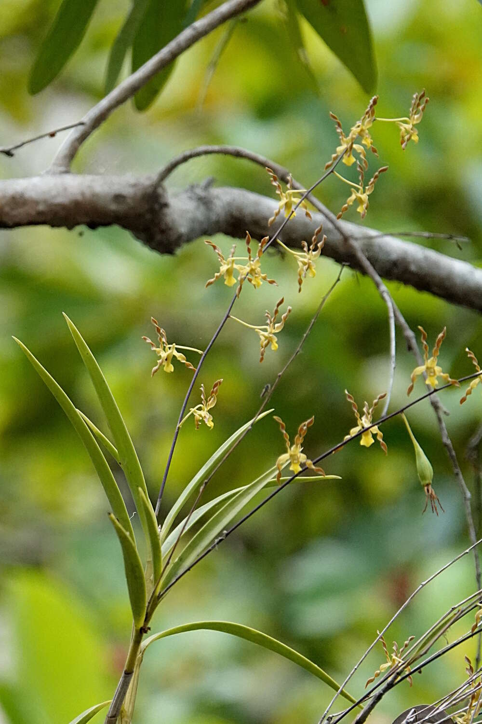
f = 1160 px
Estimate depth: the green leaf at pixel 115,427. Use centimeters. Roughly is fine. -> 57
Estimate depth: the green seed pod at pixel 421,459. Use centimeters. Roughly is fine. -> 61
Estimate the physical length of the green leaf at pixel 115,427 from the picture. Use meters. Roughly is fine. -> 0.12
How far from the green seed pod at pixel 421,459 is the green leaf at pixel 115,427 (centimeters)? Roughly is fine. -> 16
